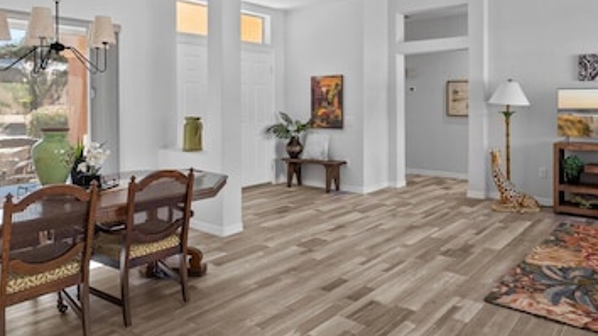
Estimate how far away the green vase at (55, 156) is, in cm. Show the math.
Edges: (52, 127), (52, 184)
Real size ≈ 36.0 cm
Size in pixels = 184 - 127 = 57 px
Focal length ≈ 460 px
Distance = focal length * real size / size in pixels = 460 * 36.0 / 57 = 290.5 cm
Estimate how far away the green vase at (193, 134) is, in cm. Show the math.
Edges: (192, 116), (192, 152)
Real size ≈ 38.4 cm
Size in pixels = 152 - 116 = 36 px
Distance = focal length * real size / size in pixels = 460 * 38.4 / 36 = 490.7 cm
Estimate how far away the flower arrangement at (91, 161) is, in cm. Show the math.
Edges: (94, 141), (84, 186)
Real size ≈ 31.0 cm
Size in pixels = sqrt((94 - 84)^2 + (186 - 141)^2) = 46 px
Distance = focal length * real size / size in pixels = 460 * 31.0 / 46 = 310.0 cm
